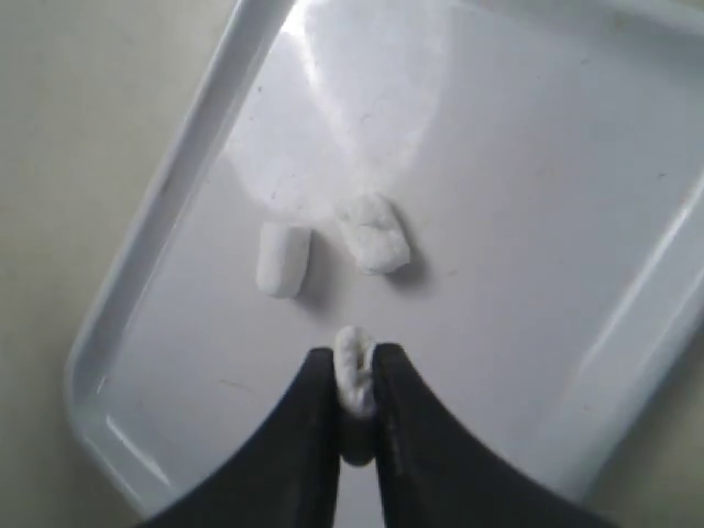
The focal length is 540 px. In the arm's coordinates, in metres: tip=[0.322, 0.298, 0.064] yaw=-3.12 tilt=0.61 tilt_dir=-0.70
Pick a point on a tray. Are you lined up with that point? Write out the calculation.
Tray: pixel (529, 132)
Going straight down, the gripper lands at: (447, 348)
Offset right in the image: about 0.026 m
Offset up in the image: about 0.071 m
Image right, in the arm's axes = (cos(yaw), sin(yaw)) = (cos(-3.12), sin(-3.12)) = (-1.000, -0.022)
Image up, in the arm's axes = (-sin(yaw), cos(yaw)) = (0.022, -1.000)
Move = offset right * image right + offset up * image up = 0.026 * (-1.000, -0.022) + 0.071 * (0.022, -1.000) = (-0.024, -0.072) m
Goal = tip + move = (0.322, 0.298) + (-0.024, -0.072) = (0.298, 0.226) m
Length of the move = sqrt((-0.024)^2 + (-0.072)^2) = 0.076 m
Lined up (within 0.02 m)? 0.076 >= 0.02, so no
